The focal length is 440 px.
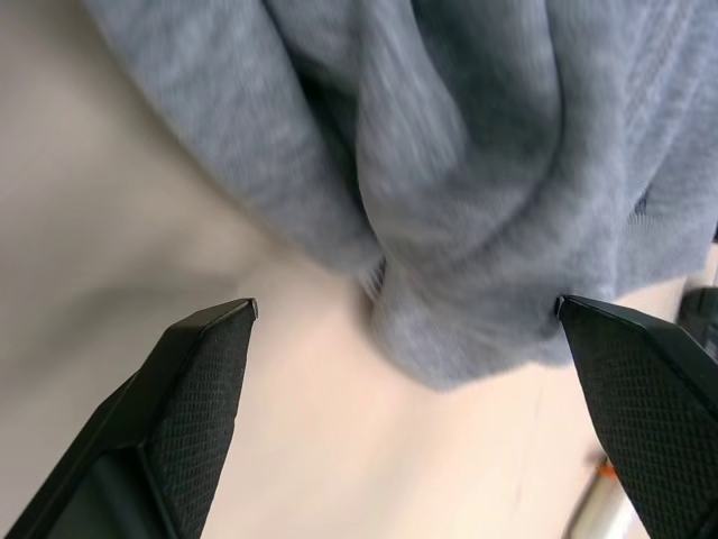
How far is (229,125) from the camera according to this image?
7.4 centimetres

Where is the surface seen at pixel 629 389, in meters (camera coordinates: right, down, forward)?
(0.047, 0.020, 0.075)

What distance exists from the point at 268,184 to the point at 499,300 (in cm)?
5.0

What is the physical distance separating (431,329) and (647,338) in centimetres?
5.8

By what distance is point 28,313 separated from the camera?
8.2 centimetres

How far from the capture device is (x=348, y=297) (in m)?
0.135

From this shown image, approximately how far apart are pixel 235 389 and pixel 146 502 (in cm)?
3.2

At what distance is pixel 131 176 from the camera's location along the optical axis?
0.083 meters

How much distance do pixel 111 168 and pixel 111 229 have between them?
0.012 m

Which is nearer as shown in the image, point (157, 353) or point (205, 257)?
point (157, 353)

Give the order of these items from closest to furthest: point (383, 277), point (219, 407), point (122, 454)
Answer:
point (122, 454) < point (219, 407) < point (383, 277)

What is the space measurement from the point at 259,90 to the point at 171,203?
1.29 inches

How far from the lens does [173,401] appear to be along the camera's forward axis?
6.1 cm

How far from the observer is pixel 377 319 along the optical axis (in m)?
0.130

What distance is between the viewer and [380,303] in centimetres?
12.4

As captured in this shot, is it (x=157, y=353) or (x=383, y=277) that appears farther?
(x=383, y=277)

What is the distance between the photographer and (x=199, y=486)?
7.0 centimetres

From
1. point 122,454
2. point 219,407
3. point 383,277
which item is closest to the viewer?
point 122,454

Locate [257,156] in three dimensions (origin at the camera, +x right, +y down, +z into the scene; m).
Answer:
(-0.017, -0.020, 0.079)

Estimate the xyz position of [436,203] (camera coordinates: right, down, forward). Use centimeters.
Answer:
(1.4, -1.1, 7.5)

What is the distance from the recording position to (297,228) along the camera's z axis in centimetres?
9.4
